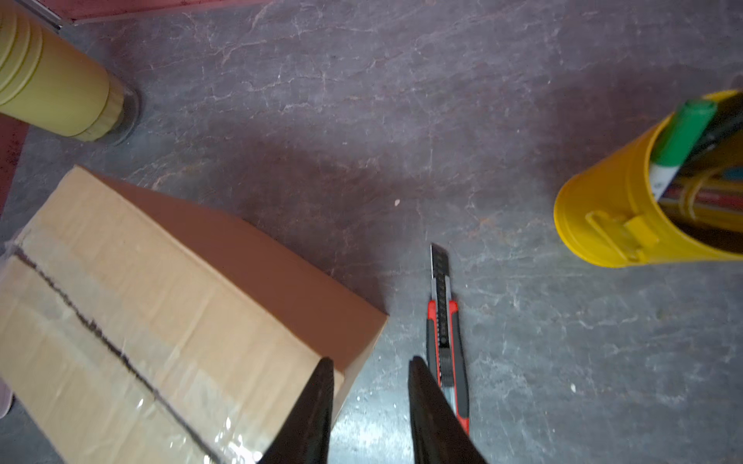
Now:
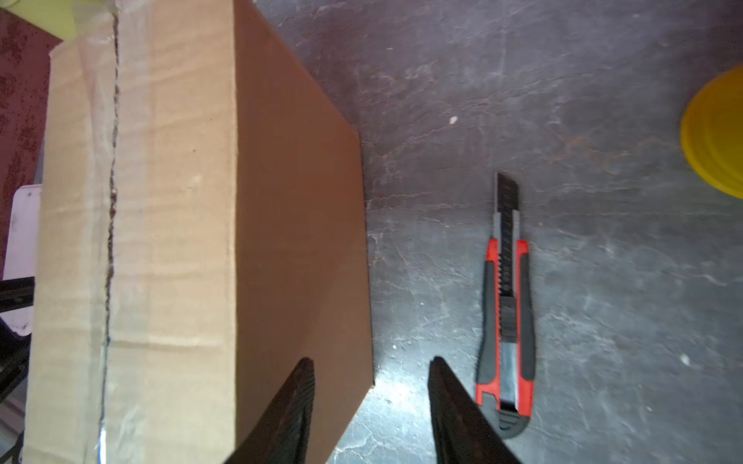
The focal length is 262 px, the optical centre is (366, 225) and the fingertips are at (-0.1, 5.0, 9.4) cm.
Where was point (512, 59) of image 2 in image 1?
[437, 157]
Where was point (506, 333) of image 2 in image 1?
[445, 380]
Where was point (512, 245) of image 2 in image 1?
[446, 305]
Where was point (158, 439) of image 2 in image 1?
out of view
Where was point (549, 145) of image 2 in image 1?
[468, 224]
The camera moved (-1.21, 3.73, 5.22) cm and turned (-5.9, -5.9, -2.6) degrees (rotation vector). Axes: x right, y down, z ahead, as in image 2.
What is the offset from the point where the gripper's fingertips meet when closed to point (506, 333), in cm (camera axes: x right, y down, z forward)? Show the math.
In image 1: (445, 380)
Lens distortion: small
With the camera's turn undone = (445, 380) rotated by (5.9, 5.9, 2.6) degrees = (464, 354)
Parallax in x = 464 - 506 = -42 px
Pixels from centre = 464 - 366 = 98 px
Depth = (focal length * move right - pixels from centre * move ahead) / parallax = (262 * (-1.21) - 98 * 5.22) / (-42) = (-317.02 - 511.56) / (-42) = -828.58 / (-42) = 19.7 cm
Right of the camera ≈ 10.5 cm
Down from the camera ≈ 7.7 cm
From the fingertips = (right, down, depth) - fingertips = (10.5, 7.7, 19.7) - (-0.1, 5.0, 9.4) = (10.6, 2.7, 10.3) cm
Is that point where the fingertips would close? no
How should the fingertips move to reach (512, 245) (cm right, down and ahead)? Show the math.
In image 1: (446, 305)
Lens distortion: small
With the camera's turn undone = (446, 305) rotated by (5.9, 5.9, 2.6) degrees = (471, 283)
Parallax in x = 471 - 512 = -41 px
Pixels from centre = 471 - 366 = 105 px
Depth = (focal length * move right - pixels from centre * move ahead) / parallax = (262 * (-1.21) - 105 * 5.22) / (-41) = (-317.02 - 548.1) / (-41) = -865.12 / (-41) = 21.1 cm
Right of the camera = (x - centre x) * depth / focal length = (512 - 366) * 21.1 / 262 = 11.8 cm
Down from the camera = (y - centre y) * depth / focal length = (245 - 225) * 21.1 / 262 = 1.6 cm
From the fingertips = (right, down, depth) - fingertips = (11.8, 1.6, 21.1) - (-0.1, 5.0, 9.4) = (11.9, -3.4, 11.7) cm
Is that point where the fingertips would close? no
